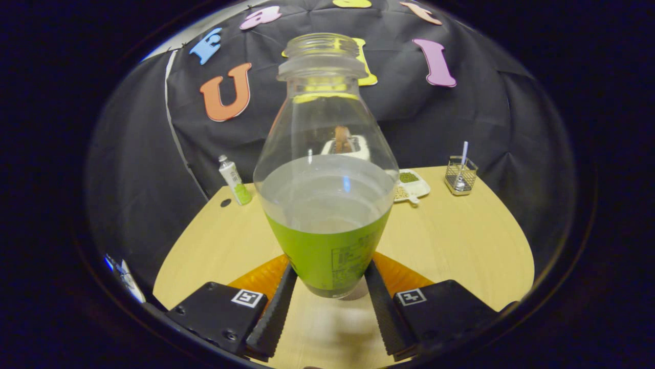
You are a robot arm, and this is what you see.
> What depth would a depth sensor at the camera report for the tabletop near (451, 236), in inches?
12
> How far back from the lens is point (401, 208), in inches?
16
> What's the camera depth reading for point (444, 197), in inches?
16
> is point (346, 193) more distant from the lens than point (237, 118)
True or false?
false
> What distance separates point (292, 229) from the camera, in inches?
3
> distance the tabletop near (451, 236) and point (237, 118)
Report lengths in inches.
35
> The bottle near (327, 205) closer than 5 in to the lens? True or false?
true
